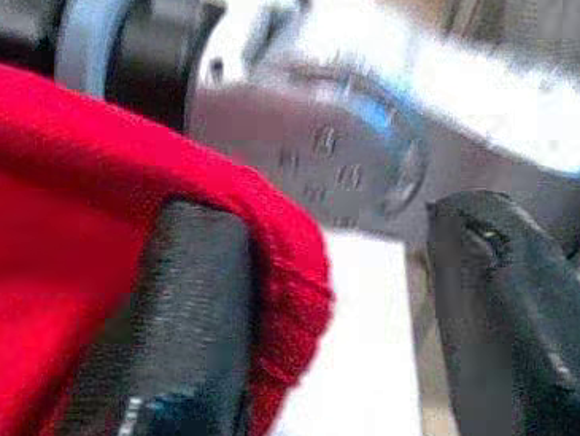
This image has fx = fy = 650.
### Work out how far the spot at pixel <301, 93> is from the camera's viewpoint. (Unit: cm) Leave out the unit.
15.8

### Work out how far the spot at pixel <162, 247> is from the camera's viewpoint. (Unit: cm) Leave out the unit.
7.5

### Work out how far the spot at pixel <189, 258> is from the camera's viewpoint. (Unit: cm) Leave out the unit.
7.3

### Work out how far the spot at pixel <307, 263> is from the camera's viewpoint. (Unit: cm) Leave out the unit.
8.4

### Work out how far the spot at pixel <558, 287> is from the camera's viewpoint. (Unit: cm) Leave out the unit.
7.1

